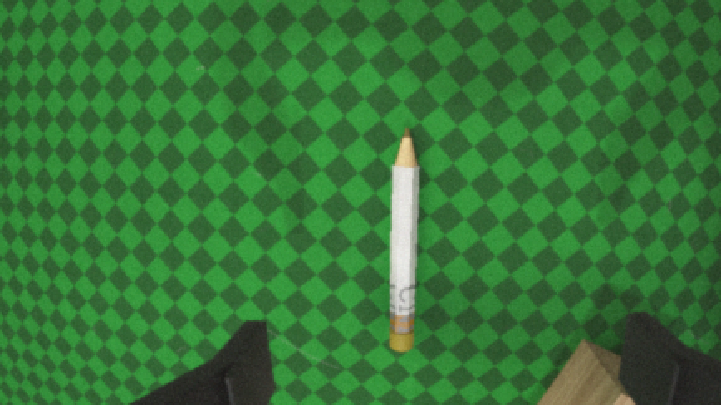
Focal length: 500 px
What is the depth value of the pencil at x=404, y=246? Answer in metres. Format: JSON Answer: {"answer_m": 0.189}
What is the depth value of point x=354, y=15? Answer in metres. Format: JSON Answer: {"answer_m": 0.182}
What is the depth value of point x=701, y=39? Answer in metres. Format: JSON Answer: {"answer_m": 0.168}
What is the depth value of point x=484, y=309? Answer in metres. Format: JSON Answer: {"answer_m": 0.200}
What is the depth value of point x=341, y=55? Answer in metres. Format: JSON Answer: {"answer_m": 0.186}
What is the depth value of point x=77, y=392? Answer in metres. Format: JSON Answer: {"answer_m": 0.232}
